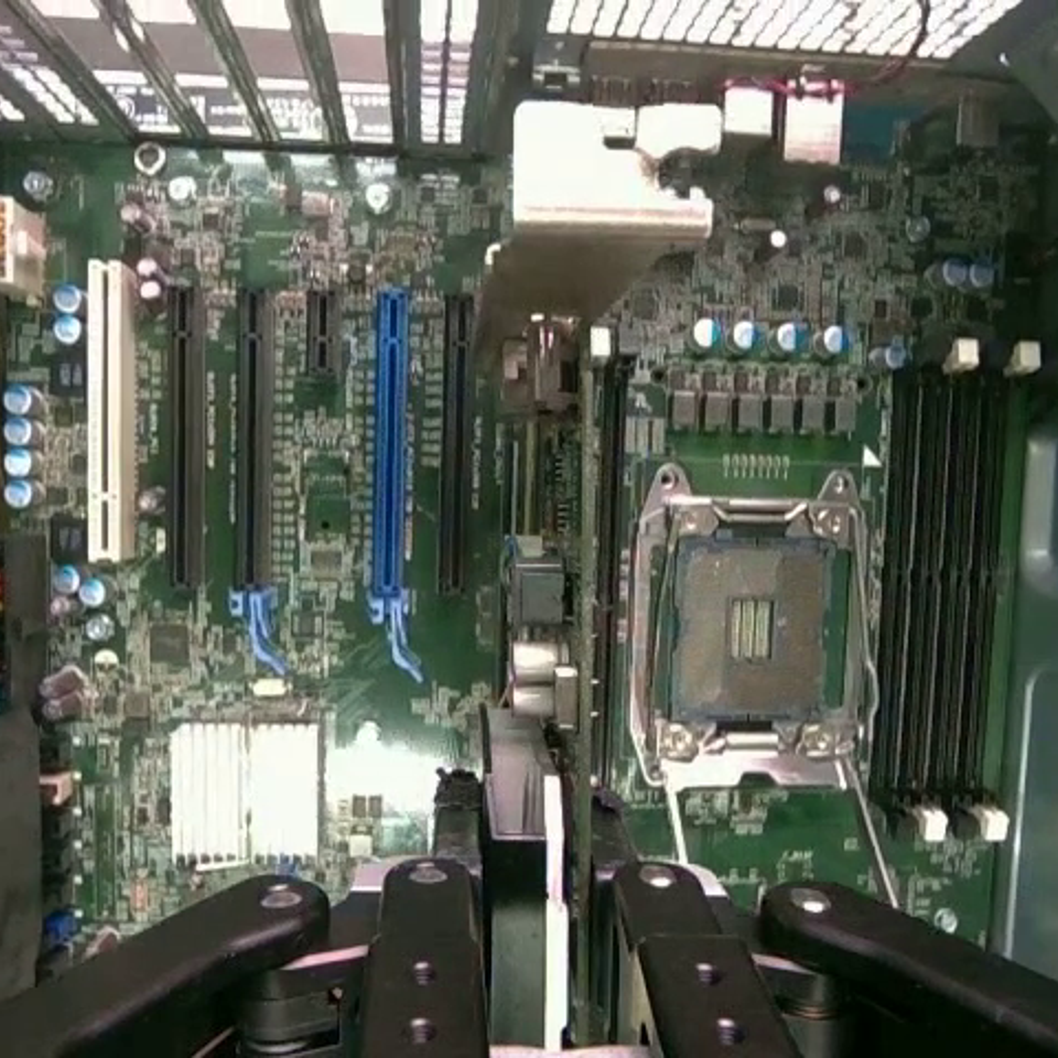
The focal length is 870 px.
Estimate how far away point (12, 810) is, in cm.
22.8
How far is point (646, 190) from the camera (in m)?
0.097
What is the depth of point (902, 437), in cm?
27.4
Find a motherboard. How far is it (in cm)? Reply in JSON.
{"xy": [307, 516], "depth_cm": 26.7}
